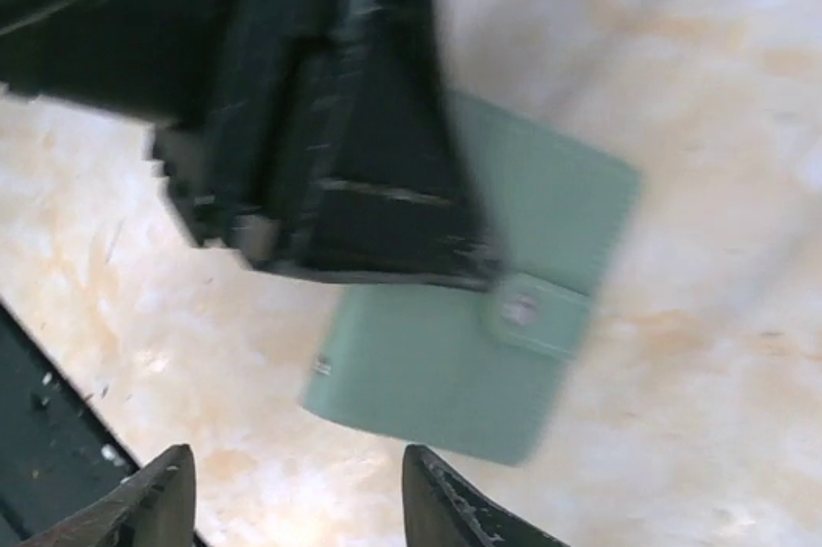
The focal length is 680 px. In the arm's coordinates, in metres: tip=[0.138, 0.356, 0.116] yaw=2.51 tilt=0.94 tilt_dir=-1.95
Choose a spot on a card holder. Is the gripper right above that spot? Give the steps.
Card holder: at (434, 367)
Spot straight below the gripper: (372, 433)
Offset right in the picture ≈ 0.018 m
Offset up in the picture ≈ 0.021 m
Picture right, in the arm's axes = (cos(yaw), sin(yaw)) = (cos(2.51), sin(2.51)) = (-0.807, 0.590)
Picture up, in the arm's axes = (-sin(yaw), cos(yaw)) = (-0.590, -0.807)
Move = offset right · picture right + offset up · picture up = 0.018 · (-0.807, 0.590) + 0.021 · (-0.590, -0.807) = (-0.027, -0.006) m
Goal = tip + move = (0.138, 0.356) + (-0.027, -0.006) = (0.111, 0.350) m
Length of the move = √((-0.027)² + (-0.006)²) = 0.028 m
Lined up (within 0.02 m)? 0.028 ≥ 0.02, so no
